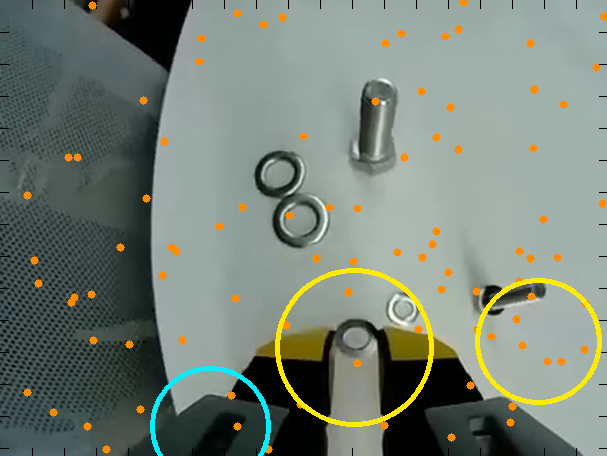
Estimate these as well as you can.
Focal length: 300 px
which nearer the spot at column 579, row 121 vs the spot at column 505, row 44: The spot at column 579, row 121.
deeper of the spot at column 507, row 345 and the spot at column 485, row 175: The spot at column 485, row 175.
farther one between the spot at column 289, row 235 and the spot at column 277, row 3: The spot at column 277, row 3.
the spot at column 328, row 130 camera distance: 212 millimeters.
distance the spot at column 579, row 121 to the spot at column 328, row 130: 245 millimeters.
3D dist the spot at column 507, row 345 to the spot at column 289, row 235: 156 millimeters.
